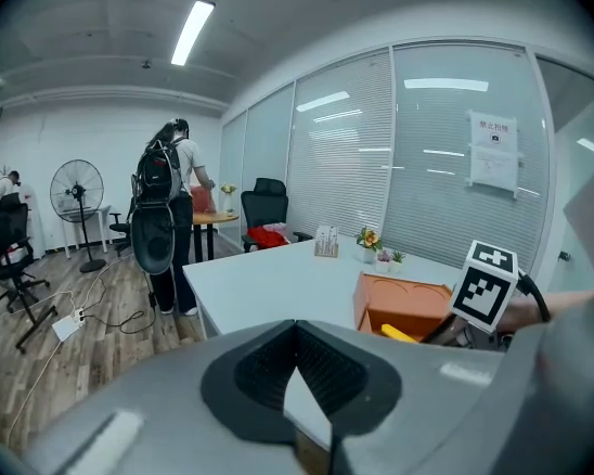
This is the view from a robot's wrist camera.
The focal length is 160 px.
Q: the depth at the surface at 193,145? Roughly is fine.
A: 1.0 m.
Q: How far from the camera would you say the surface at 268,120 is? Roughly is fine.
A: 1.8 m.
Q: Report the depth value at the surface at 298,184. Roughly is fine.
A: 1.6 m.
